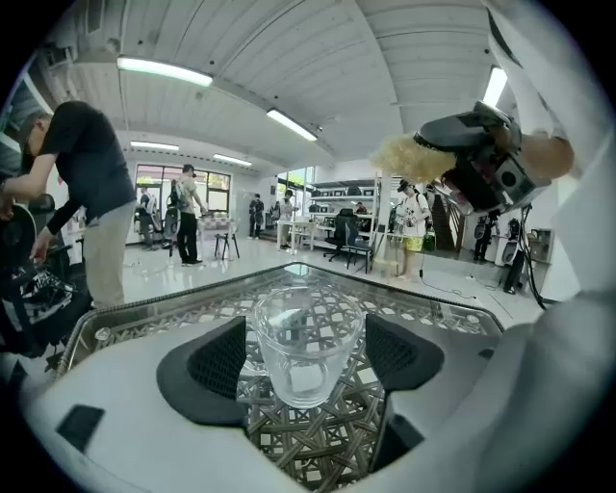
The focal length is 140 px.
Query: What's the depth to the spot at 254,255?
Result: about 2.99 meters
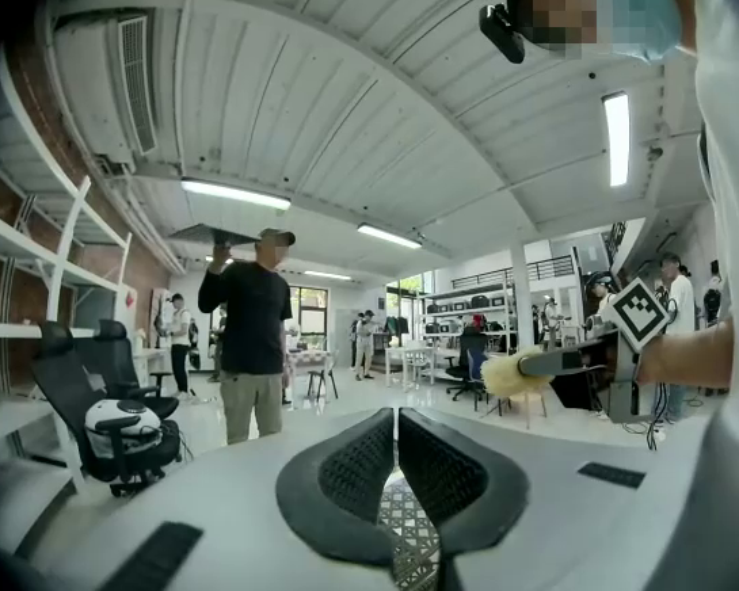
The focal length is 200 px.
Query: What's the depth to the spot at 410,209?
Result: about 2.90 meters
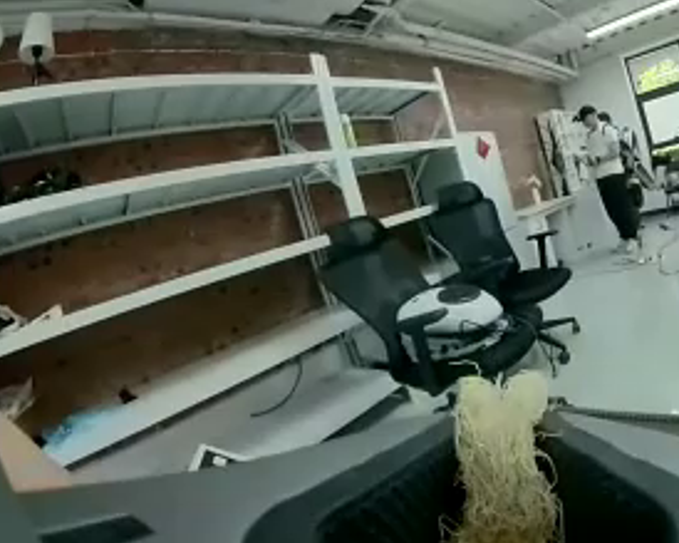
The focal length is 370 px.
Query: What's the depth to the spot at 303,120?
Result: about 2.57 meters
